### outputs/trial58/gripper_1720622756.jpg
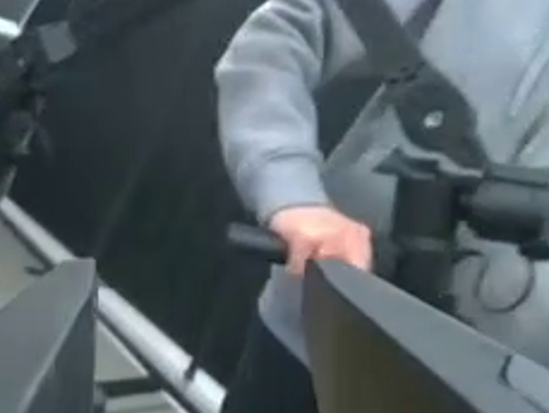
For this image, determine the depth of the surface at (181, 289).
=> 7.8 ft.
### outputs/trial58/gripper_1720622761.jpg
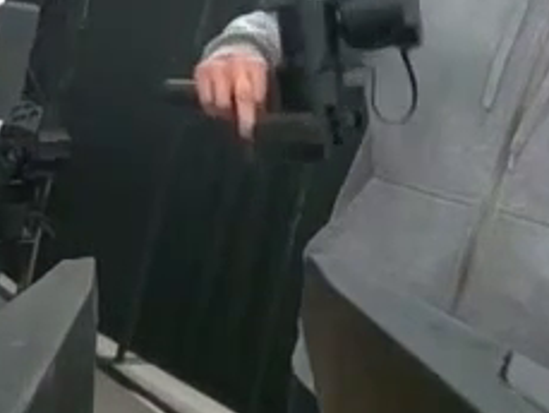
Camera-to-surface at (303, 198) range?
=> 7.2 ft.
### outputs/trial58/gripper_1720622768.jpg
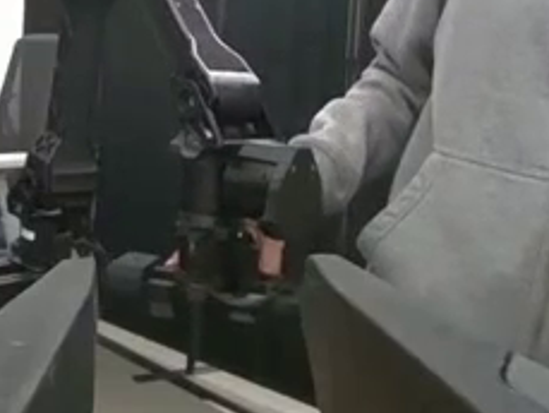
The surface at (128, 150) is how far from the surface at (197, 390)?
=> 2.7 ft.
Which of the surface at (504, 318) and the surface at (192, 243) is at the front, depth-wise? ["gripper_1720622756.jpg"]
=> The surface at (504, 318).
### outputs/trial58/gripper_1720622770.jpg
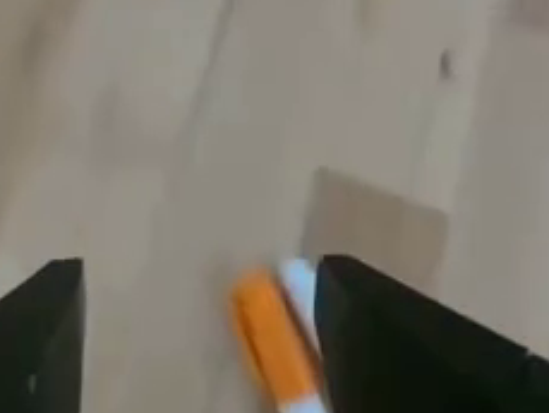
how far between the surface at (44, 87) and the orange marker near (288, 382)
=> 0.4 ft.
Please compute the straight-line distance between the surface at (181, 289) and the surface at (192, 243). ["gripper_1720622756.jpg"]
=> 0.5 ft.
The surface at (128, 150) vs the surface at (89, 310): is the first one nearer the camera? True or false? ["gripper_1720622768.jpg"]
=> False.
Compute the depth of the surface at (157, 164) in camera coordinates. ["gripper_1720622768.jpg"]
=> 8.4 ft.
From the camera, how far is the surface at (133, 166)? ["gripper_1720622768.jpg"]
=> 8.6 ft.
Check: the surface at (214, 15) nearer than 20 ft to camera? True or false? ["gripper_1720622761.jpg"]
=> True.
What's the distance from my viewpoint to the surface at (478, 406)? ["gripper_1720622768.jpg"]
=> 0.2 ft.
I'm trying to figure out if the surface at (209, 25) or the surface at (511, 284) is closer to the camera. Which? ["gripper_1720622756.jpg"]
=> The surface at (511, 284).
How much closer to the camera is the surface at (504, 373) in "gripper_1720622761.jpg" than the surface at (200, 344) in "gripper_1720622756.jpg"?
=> 7.4 ft.
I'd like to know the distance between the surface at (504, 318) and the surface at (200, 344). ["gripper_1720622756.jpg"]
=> 5.7 ft.
